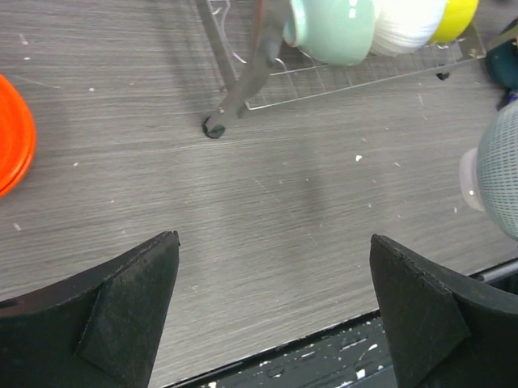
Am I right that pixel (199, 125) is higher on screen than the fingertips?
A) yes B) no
A

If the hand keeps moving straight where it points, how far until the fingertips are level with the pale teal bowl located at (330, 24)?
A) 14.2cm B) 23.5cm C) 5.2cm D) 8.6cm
B

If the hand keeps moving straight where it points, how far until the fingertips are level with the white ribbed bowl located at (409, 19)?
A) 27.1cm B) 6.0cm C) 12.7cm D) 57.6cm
A

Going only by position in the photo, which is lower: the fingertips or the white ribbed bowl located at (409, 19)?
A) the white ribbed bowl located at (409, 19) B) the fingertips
B

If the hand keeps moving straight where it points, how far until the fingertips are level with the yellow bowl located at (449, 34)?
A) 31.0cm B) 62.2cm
A

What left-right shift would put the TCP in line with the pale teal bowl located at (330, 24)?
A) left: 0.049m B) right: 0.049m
B

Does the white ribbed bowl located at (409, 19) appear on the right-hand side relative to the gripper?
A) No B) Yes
B

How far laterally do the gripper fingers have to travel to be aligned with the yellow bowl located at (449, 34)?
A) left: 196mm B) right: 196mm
B

